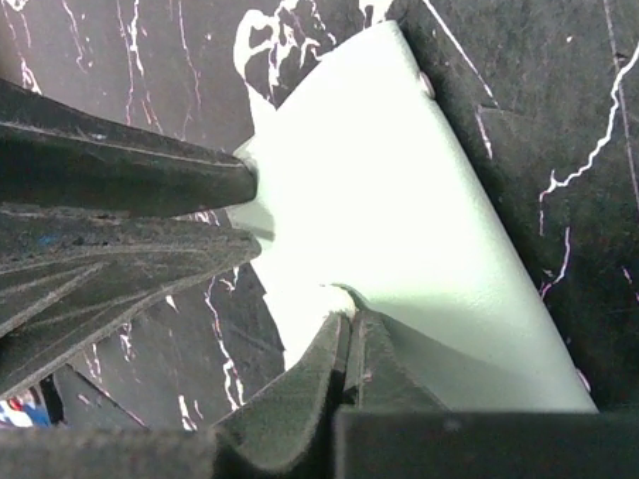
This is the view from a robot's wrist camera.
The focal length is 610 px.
[request] distance from camera to the surface at (x=209, y=86)?
[reply] 18.9 centimeters
[request] distance from camera to the surface at (x=47, y=416)?
[reply] 43.3 centimeters
[request] distance from camera to the surface at (x=622, y=149)?
[reply] 10.9 centimeters
[request] distance from camera to the surface at (x=409, y=92)?
[reply] 13.3 centimeters
[request] distance from camera to the surface at (x=156, y=428)?
[reply] 31.8 centimeters
